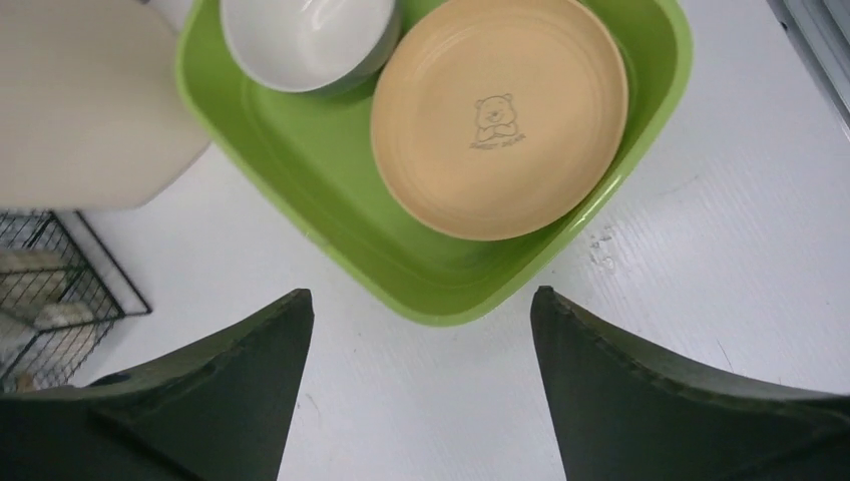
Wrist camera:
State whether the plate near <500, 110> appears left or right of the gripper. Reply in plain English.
Relative to my fingers, the plate near <500, 110> is on my right.
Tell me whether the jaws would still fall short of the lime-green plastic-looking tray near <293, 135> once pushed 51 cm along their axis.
no
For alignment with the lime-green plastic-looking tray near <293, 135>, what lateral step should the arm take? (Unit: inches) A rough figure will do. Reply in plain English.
The horizontal offset in the image from the tool tip to the lime-green plastic-looking tray near <293, 135> is 5 in left.
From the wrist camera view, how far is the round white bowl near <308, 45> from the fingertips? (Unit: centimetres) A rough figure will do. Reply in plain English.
The straight-line distance between the gripper tips and the round white bowl near <308, 45> is 35 cm.
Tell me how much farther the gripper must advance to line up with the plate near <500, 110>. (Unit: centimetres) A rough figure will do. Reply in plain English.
Looking down the gripper's axis, the fingertips are behind the plate near <500, 110> by 22 cm.
